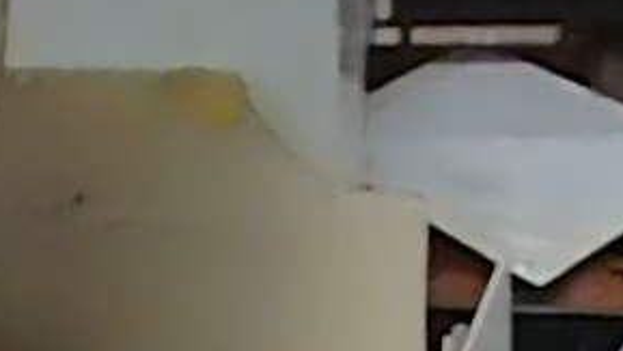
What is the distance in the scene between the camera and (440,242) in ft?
7.574

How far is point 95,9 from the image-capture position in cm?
97.9

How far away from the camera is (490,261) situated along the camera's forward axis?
2.431 meters

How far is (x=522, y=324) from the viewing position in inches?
90.16

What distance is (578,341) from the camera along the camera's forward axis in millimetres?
2325

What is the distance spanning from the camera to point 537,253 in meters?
2.527

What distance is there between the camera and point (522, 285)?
2442 mm

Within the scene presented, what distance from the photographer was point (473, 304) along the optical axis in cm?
228.6

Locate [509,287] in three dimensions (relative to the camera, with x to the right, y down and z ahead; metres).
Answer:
(0.352, 0.201, 2.385)

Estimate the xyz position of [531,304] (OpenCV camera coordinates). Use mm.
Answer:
(390, 231, 2381)

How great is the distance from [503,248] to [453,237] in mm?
158

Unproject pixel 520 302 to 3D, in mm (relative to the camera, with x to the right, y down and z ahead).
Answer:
(367, 225, 2352)

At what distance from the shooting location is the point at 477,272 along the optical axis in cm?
237.1
